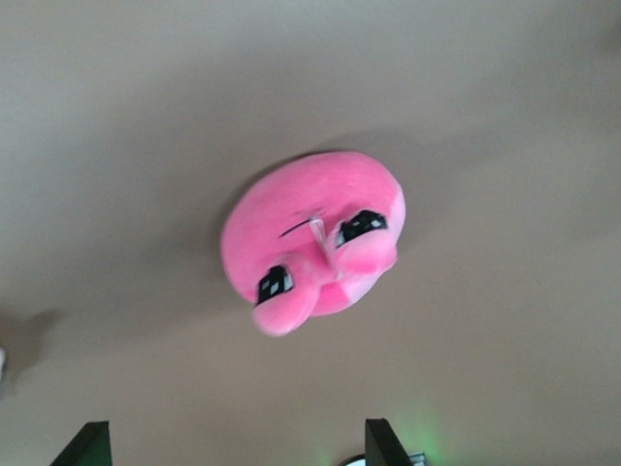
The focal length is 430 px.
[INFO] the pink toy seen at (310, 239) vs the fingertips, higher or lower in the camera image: Higher
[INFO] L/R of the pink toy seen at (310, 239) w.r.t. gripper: Right
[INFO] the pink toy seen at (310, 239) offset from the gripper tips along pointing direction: 202 mm
